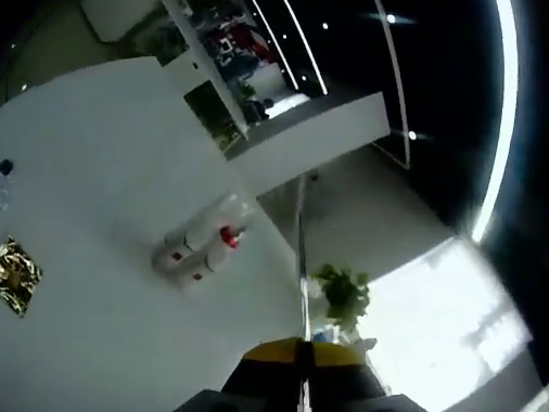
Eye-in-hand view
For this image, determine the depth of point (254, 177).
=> About 2936 mm.
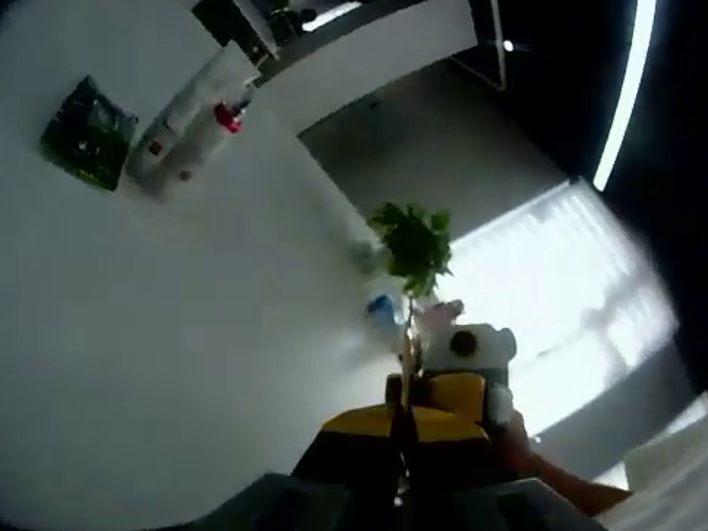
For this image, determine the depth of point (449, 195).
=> About 2654 mm.
